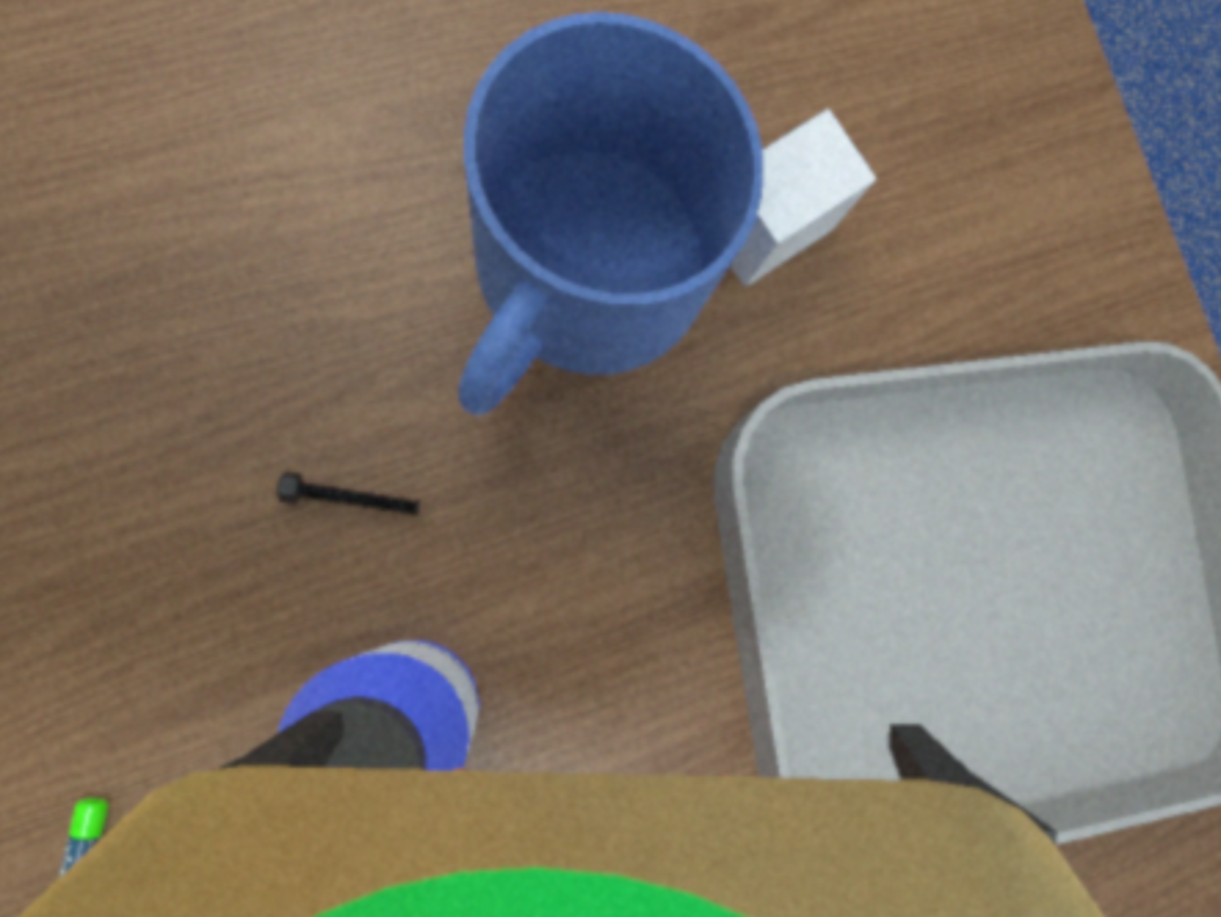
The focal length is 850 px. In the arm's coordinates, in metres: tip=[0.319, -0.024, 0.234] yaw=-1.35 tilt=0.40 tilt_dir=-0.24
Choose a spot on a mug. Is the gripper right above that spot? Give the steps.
Mug: pixel (600, 197)
Going straight down, the gripper lands at: (567, 669)
Error right in the image ≈ 0.006 m
Error up in the image ≈ 0.173 m
Image right, in the arm's axes = (cos(yaw), sin(yaw)) = (cos(-1.35), sin(-1.35)) = (0.219, -0.976)
Image up, in the arm's axes = (-sin(yaw), cos(yaw)) = (0.976, 0.219)
Move = error right × image right + error up × image up = 0.006 × (0.219, -0.976) + 0.173 × (0.976, 0.219) = (0.170, 0.032) m
Target = tip + move = (0.319, -0.024) + (0.170, 0.032) = (0.489, 0.008) m
Length of the move = √(0.170² + 0.032²) = 0.173 m
Lined up (within 0.02 m)? 0.173 ≥ 0.02, so no
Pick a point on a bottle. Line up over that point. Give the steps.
Bottle: pixel (401, 691)
Going straight down, the gripper lands at: (567, 669)
Error right in the image ≈ -0.045 m
Error up in the image ≈ 0.002 m
Image right, in the arm's axes = (cos(yaw), sin(yaw)) = (cos(-1.35), sin(-1.35)) = (0.219, -0.976)
Image up, in the arm's axes = (-sin(yaw), cos(yaw)) = (0.976, 0.219)
Move = error right × image right + error up × image up = -0.045 × (0.219, -0.976) + 0.002 × (0.976, 0.219) = (-0.008, 0.044) m
Target = tip + move = (0.319, -0.024) + (-0.008, 0.044) = (0.311, 0.020) m
Length of the move = √((-0.008)² + 0.044²) = 0.045 m
Already lined up (within 0.02 m)? 0.045 ≥ 0.02, so no
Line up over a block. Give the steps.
Block: pixel (802, 194)
Going straight down, the gripper lands at: (567, 669)
Error right in the image ≈ 0.072 m
Error up in the image ≈ 0.163 m
Image right, in the arm's axes = (cos(yaw), sin(yaw)) = (cos(-1.35), sin(-1.35)) = (0.219, -0.976)
Image up, in the arm's axes = (-sin(yaw), cos(yaw)) = (0.976, 0.219)
Move = error right × image right + error up × image up = 0.072 × (0.219, -0.976) + 0.163 × (0.976, 0.219) = (0.175, -0.035) m
Target = tip + move = (0.319, -0.024) + (0.175, -0.035) = (0.494, -0.059) m
Length of the move = √(0.175² + (-0.035)²) = 0.178 m
Already lined up (within 0.02 m)? 0.178 ≥ 0.02, so no
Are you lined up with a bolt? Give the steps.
Bolt: pixel (296, 490)
Going straight down, the gripper lands at: (567, 669)
Error right in the image ≈ -0.091 m
Error up in the image ≈ 0.058 m
Image right, in the arm's axes = (cos(yaw), sin(yaw)) = (cos(-1.35), sin(-1.35)) = (0.219, -0.976)
Image up, in the arm's axes = (-sin(yaw), cos(yaw)) = (0.976, 0.219)
Move = error right × image right + error up × image up = -0.091 × (0.219, -0.976) + 0.058 × (0.976, 0.219) = (0.037, 0.102) m
Target = tip + move = (0.319, -0.024) + (0.037, 0.102) = (0.356, 0.078) m
Length of the move = √(0.037² + 0.102²) = 0.109 m
Lined up (within 0.02 m)? 0.109 ≥ 0.02, so no
